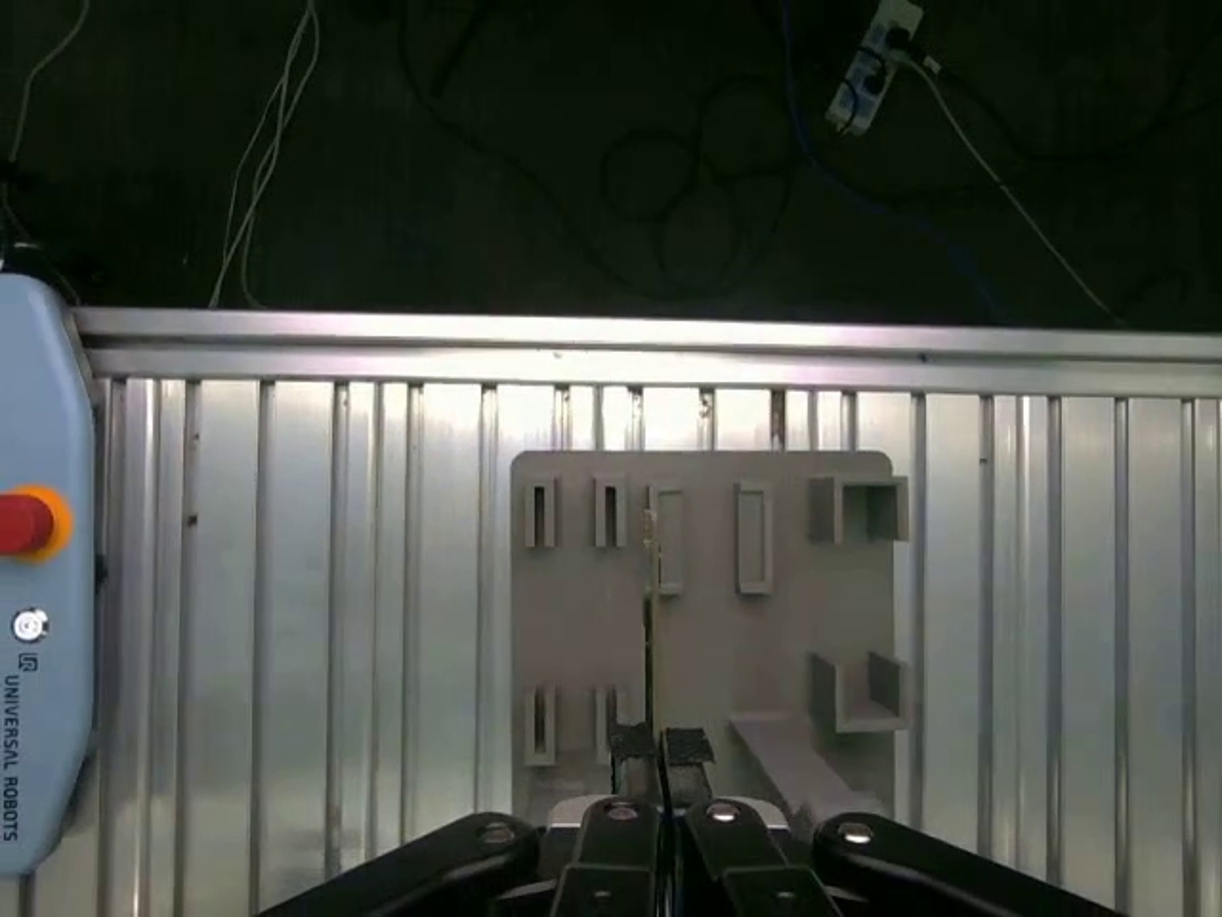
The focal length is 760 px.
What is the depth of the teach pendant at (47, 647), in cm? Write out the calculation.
Actual size: about 28.1 cm
Edges: (47, 287), (47, 854)
Size in the image = 854 - 287 = 567 px
Depth = focal length * actual size / size in the image = 760 * 28.1 / 567 = 37.7 cm
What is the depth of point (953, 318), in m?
1.275
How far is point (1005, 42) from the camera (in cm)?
129.3
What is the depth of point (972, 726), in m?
0.420
